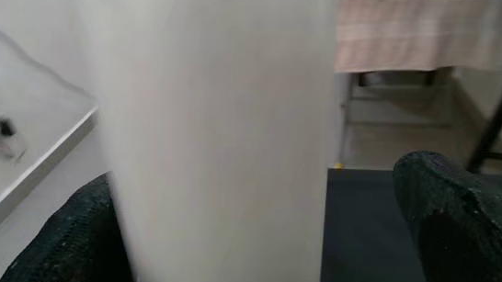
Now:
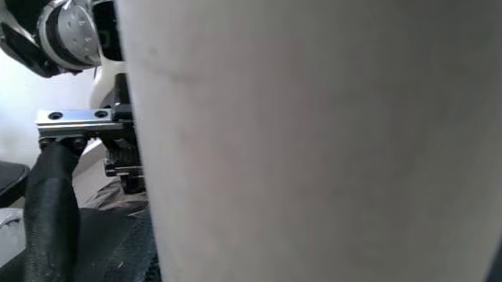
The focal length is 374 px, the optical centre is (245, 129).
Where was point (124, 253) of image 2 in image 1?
on the gripper
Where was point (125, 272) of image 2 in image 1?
on the gripper
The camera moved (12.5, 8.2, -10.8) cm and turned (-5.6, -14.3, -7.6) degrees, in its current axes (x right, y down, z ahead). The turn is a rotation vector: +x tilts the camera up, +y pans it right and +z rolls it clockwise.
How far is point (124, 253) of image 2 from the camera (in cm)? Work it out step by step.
Same point in image 1: it moves with the camera, so can't triangulate
Depth: about 7.0 cm
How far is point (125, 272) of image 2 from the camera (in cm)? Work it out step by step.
Same point in image 1: it moves with the camera, so can't triangulate
Depth: about 6.5 cm
